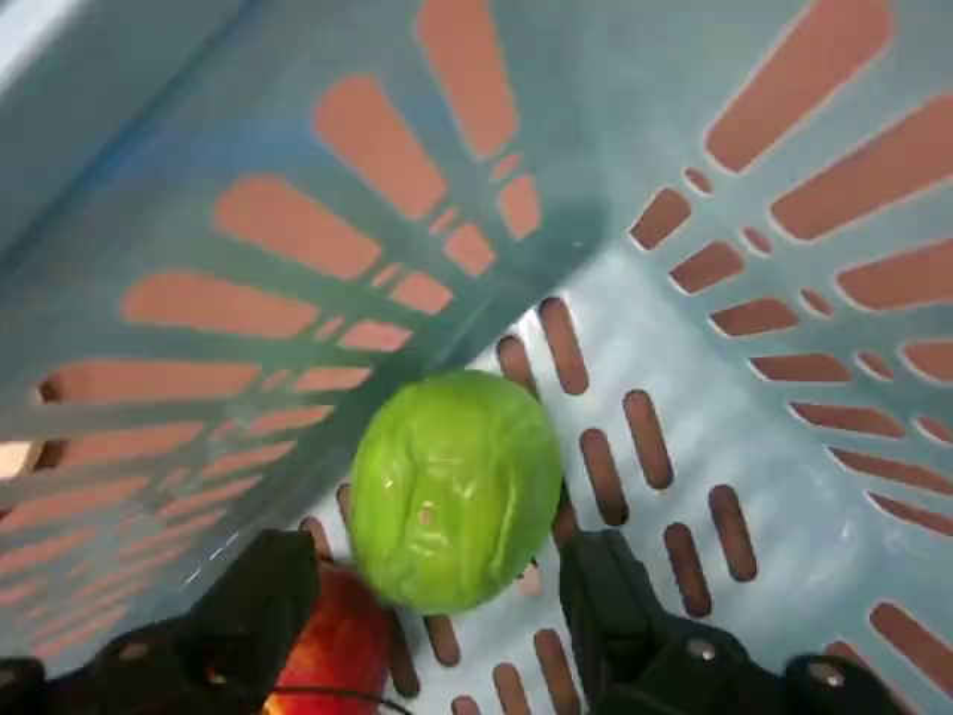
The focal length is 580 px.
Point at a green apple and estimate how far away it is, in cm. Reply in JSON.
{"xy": [451, 493], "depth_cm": 15.5}
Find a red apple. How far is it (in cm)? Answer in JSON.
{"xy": [337, 648], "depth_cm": 18.4}
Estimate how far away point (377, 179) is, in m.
0.10
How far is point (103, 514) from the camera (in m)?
0.13
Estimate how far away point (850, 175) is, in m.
0.09
